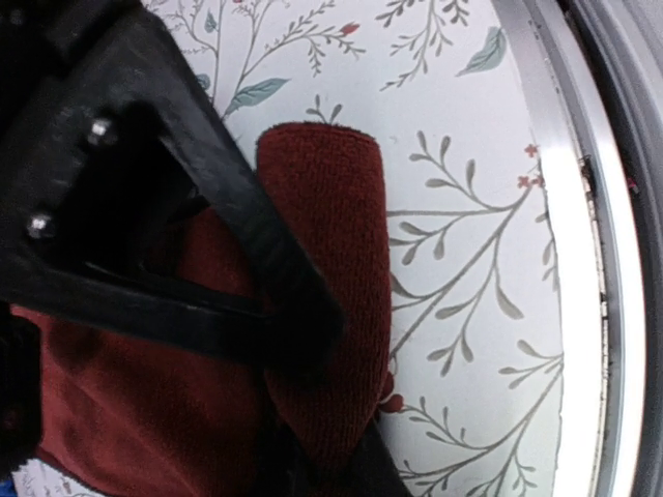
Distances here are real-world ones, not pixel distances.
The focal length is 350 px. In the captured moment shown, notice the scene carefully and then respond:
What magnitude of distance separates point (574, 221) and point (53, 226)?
5.01 inches

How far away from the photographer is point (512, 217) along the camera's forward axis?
92mm

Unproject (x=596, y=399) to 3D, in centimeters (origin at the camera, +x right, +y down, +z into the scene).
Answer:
(7.6, 4.4, 7.4)

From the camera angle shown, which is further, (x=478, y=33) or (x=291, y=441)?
(x=478, y=33)

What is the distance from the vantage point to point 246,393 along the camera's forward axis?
10.4 cm

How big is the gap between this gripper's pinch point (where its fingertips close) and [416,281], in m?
0.05

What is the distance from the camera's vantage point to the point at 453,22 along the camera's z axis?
10.8 centimetres

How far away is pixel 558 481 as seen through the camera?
0.07m

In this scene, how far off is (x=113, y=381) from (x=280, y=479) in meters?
0.08

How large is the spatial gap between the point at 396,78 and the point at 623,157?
8.9cm

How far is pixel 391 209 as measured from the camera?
0.11 m

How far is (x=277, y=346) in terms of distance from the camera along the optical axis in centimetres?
6.9

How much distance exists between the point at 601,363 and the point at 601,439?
0.097ft

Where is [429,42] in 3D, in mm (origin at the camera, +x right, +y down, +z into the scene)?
(37, -73, 111)

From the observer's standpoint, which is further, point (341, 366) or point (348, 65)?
point (348, 65)

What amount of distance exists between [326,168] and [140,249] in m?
0.05

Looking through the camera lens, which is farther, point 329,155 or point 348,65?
point 348,65

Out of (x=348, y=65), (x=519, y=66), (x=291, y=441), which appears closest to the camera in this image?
(x=291, y=441)

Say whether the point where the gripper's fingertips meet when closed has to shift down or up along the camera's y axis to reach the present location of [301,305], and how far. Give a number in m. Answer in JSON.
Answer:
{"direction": "up", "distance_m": 0.040}

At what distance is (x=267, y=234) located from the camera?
0.07 metres

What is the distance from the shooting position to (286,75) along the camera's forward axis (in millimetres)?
131

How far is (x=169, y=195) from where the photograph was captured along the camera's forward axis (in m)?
0.08

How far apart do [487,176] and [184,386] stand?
0.12 meters

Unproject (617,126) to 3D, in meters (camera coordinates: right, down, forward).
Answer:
(0.107, -0.043, 0.096)

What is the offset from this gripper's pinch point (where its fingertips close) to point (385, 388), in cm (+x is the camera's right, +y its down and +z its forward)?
(1.7, -0.9, 0.4)

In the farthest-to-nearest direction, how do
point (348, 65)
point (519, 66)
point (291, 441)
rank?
point (348, 65) → point (519, 66) → point (291, 441)

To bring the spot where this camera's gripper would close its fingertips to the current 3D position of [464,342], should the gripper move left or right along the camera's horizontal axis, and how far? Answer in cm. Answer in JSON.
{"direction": "right", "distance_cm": 3.8}
